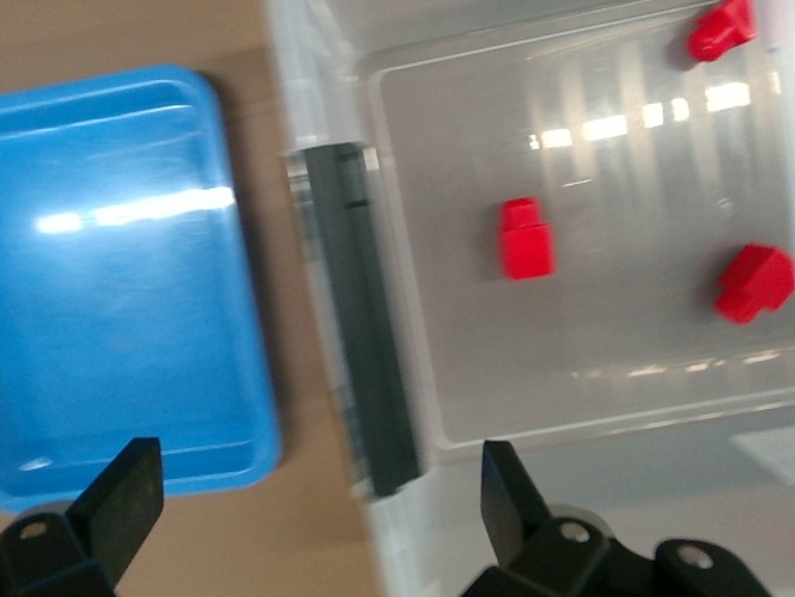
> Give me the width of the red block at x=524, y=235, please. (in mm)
It measures about 38mm.
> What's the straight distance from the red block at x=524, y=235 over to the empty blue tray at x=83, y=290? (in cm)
roughly 35.5cm
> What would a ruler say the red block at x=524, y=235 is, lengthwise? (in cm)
It measures roughly 5.9cm.
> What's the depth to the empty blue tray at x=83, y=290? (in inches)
Around 17.8in.
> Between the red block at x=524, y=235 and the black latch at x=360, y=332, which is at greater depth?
The red block, by depth.
